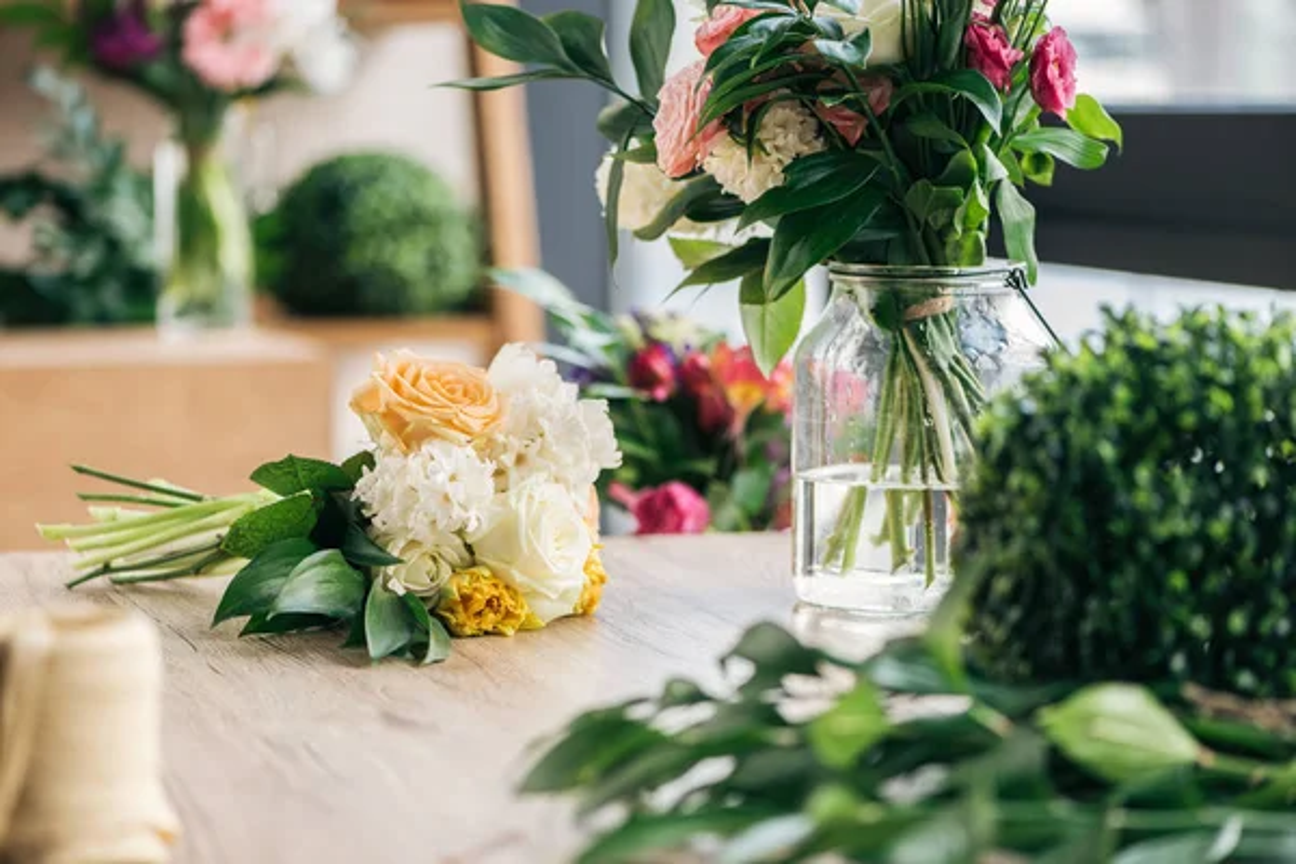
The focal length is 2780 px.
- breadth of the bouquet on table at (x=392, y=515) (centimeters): 16.1
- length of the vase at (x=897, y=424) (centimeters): 19.1
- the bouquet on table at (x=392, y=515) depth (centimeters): 148.2
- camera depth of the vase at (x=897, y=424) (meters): 1.487
